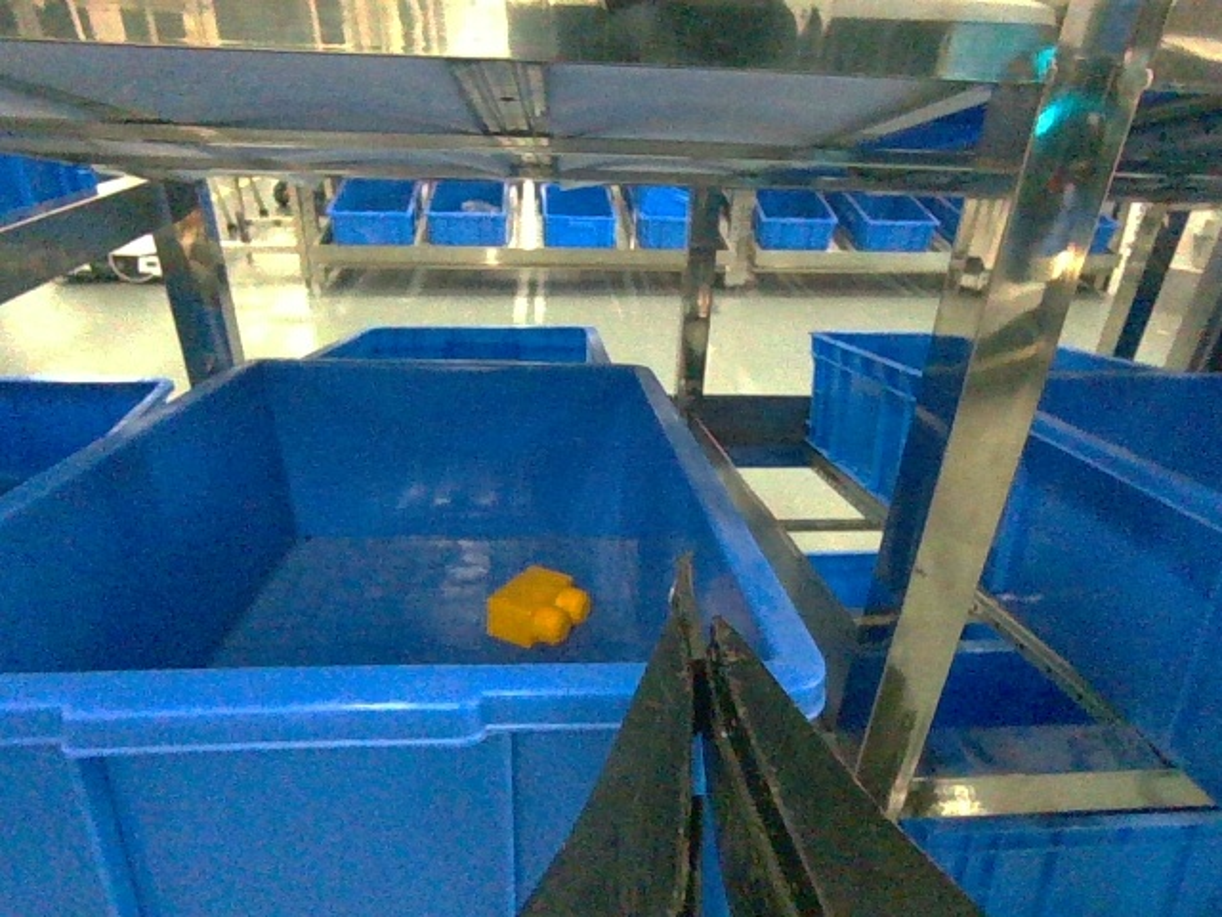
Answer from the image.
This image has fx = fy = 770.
- the yellow block at pixel [537, 604] width, estimated: 2.6 inches
- the yellow block at pixel [537, 604] vs the big blue bin at pixel [384, 698] nearer camera: The big blue bin
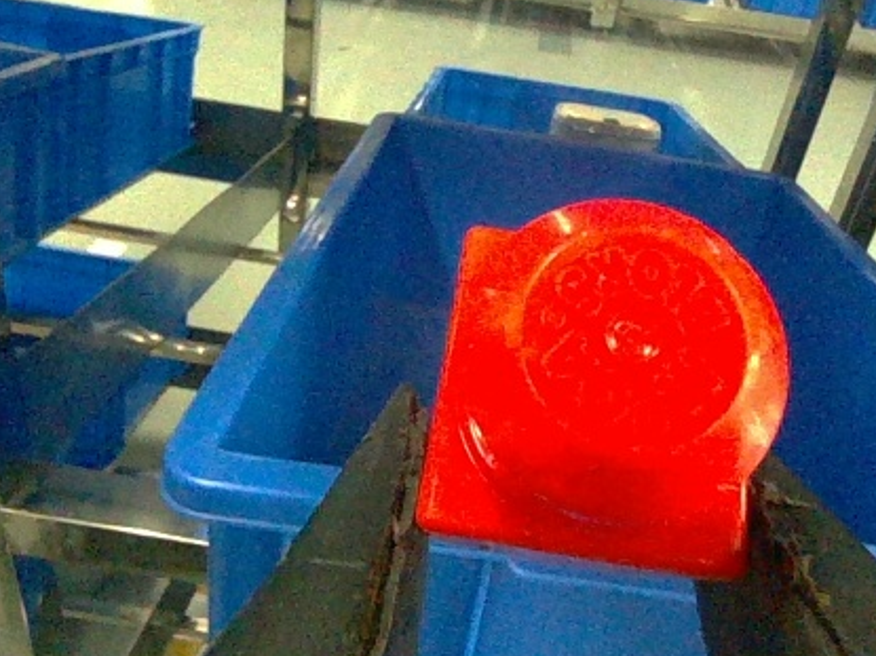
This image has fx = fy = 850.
- the small red one-stud cube at pixel [623, 376] width, estimated: 1.2 inches
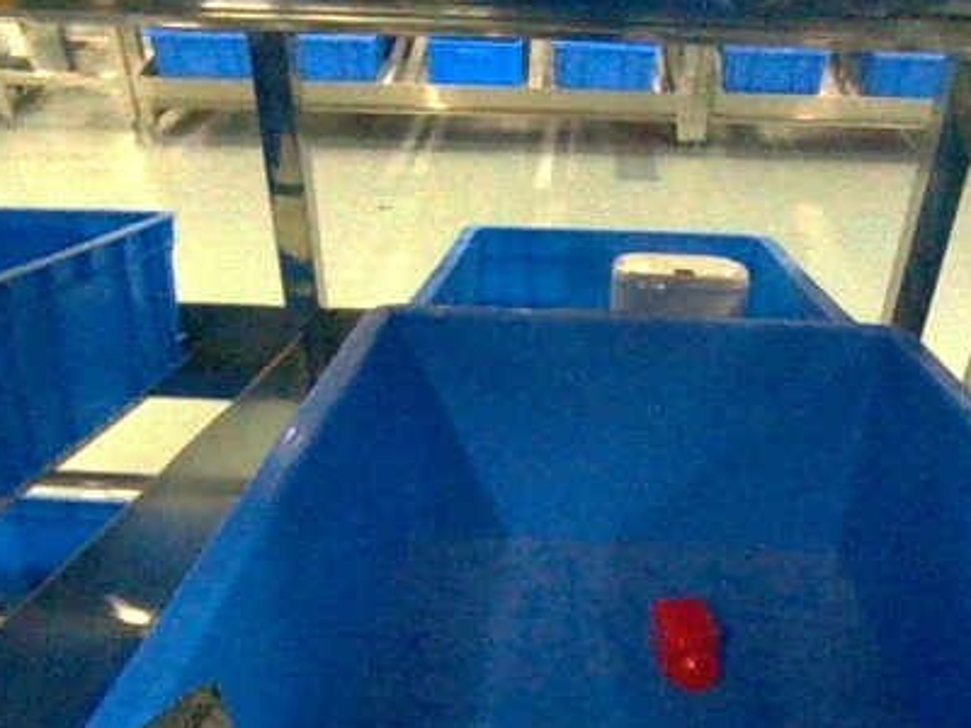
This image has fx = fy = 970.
- the red block at pixel [683, 644] width, estimated: 1.5 inches
